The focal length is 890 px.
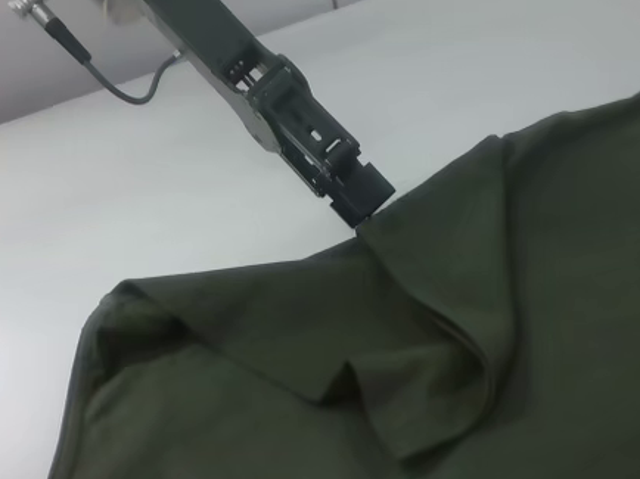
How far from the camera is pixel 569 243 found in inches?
17.04

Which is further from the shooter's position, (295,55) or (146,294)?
(295,55)

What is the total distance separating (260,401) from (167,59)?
0.482m

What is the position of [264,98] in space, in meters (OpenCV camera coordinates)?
(-0.027, -0.069, 0.437)

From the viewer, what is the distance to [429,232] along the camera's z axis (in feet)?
1.423

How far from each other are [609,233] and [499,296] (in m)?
0.068

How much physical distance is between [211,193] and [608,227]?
9.95 inches

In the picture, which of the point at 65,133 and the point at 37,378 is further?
the point at 65,133

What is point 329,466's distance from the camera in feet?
1.150

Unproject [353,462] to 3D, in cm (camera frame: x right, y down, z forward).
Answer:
(1.3, 8.8, 35.0)

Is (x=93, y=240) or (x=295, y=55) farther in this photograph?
(x=295, y=55)

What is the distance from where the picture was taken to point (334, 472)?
1.141 feet

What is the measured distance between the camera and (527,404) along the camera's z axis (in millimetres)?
357

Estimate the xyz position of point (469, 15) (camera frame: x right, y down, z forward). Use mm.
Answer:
(118, -177, 721)

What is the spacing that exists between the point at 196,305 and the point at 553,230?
0.179 metres

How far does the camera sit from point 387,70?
0.671m

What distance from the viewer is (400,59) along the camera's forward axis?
2.234 feet

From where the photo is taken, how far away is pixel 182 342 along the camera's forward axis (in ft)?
1.453

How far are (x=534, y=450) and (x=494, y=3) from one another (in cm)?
47.5

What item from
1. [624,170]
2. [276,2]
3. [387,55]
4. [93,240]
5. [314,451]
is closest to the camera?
[314,451]

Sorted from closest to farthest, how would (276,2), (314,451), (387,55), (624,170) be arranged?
1. (314,451)
2. (624,170)
3. (387,55)
4. (276,2)

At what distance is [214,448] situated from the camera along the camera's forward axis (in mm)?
375

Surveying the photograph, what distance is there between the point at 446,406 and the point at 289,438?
66mm
